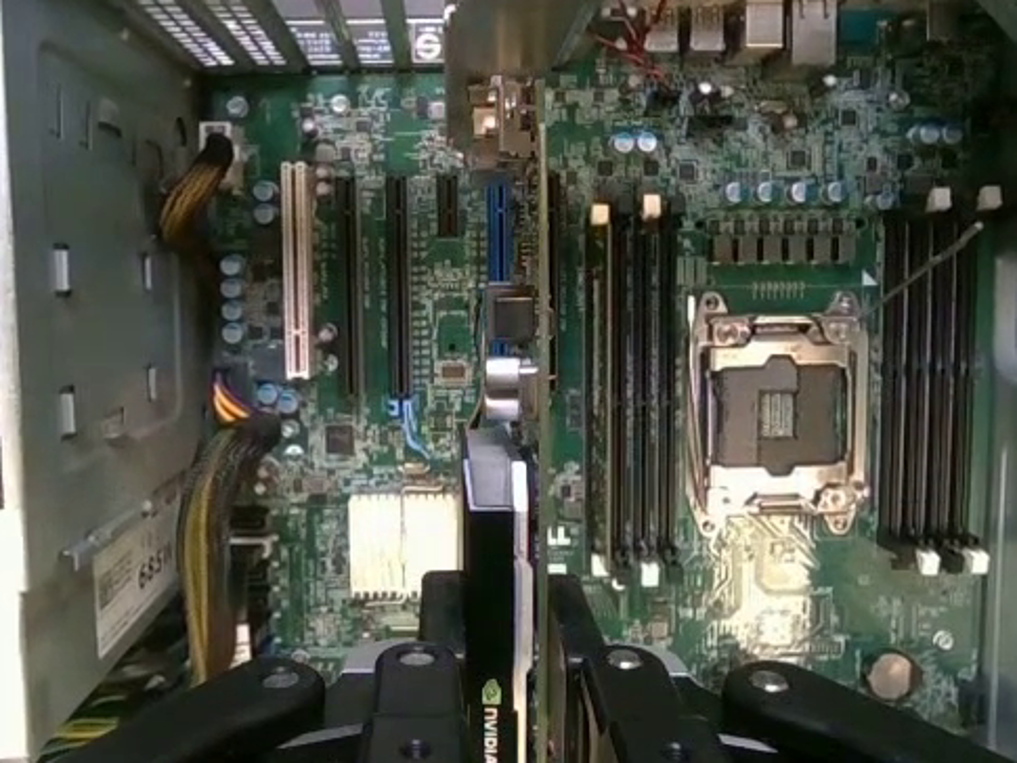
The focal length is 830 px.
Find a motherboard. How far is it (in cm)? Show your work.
Location: (747, 403)
Edge pixels: (213, 360), (981, 370)
Size in the image = √((981 − 213)² + (370 − 360)²) = 768 px
True size ≈ 31.7 cm
Distance = focal length × true size ÷ size in the image = 830 × 31.7 ÷ 768 = 34.3 cm
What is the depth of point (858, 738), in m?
0.09
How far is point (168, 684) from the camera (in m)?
0.28
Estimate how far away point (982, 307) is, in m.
0.34
